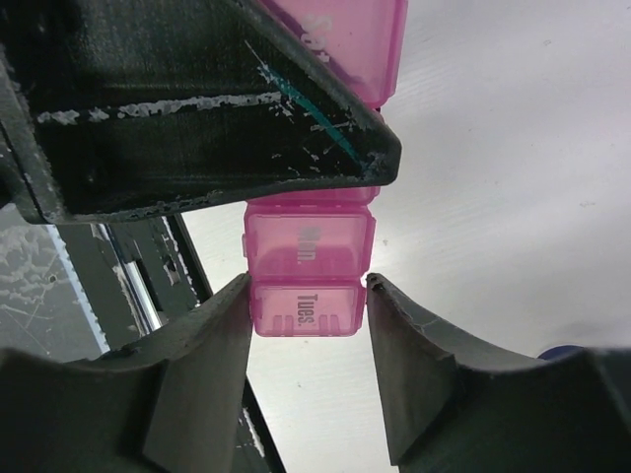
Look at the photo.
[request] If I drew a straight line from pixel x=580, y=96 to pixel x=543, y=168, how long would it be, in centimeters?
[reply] ~4.5 centimeters
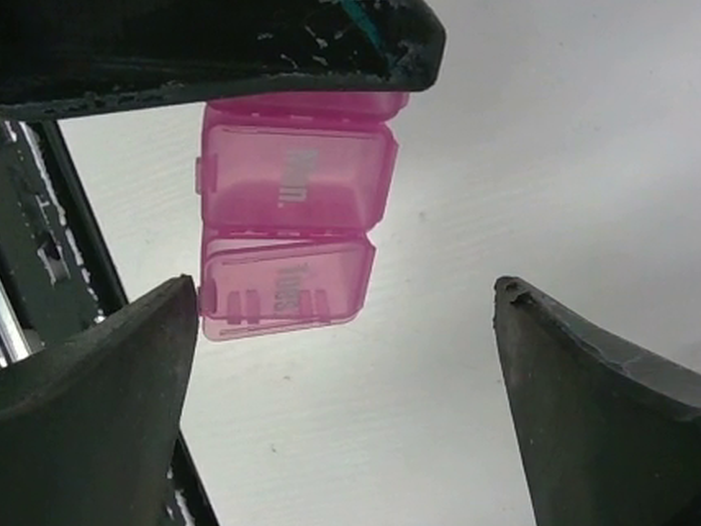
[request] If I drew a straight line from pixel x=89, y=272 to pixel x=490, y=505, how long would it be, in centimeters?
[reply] ~22.5 centimeters
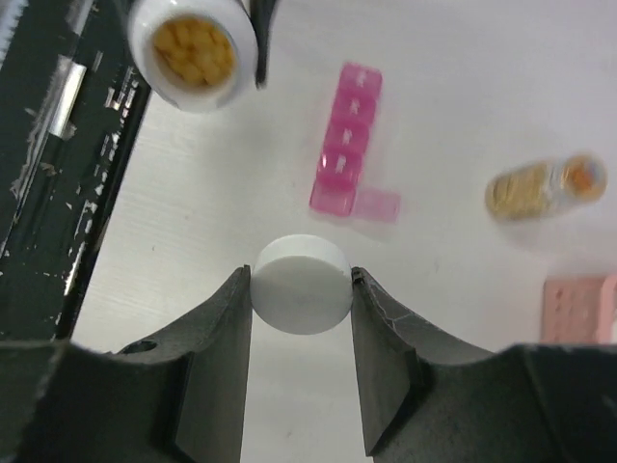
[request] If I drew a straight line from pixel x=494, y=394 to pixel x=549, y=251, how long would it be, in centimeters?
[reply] ~40.7 centimeters
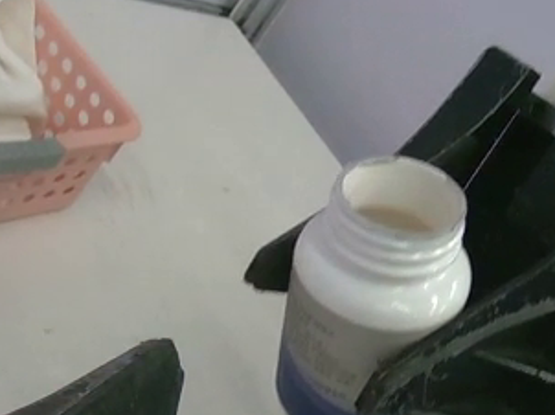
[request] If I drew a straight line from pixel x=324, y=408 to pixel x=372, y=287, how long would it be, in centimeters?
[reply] ~4.8 centimeters
